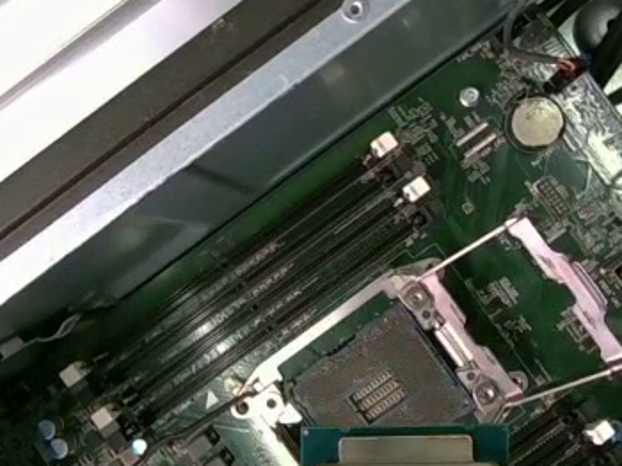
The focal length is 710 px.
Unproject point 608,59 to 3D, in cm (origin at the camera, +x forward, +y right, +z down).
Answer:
(28.1, 12.3, -7.2)

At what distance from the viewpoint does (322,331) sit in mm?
280

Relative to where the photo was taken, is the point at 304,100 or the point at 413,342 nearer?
the point at 304,100

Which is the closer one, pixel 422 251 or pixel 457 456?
pixel 457 456

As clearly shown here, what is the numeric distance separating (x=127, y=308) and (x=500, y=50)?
7.13 inches

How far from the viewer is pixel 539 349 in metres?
0.272

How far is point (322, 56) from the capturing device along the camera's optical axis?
13.3cm

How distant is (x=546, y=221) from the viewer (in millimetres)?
272

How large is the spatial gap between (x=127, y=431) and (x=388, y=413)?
0.334 feet

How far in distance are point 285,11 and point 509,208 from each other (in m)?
0.167

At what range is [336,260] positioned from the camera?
27.9cm

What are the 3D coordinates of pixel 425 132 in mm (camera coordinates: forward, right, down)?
(277, 46, -40)

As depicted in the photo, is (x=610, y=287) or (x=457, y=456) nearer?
(x=457, y=456)

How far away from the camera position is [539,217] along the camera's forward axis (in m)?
0.273

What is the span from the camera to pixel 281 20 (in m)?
0.133

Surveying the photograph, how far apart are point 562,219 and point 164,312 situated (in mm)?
163

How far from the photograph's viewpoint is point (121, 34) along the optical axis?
308mm
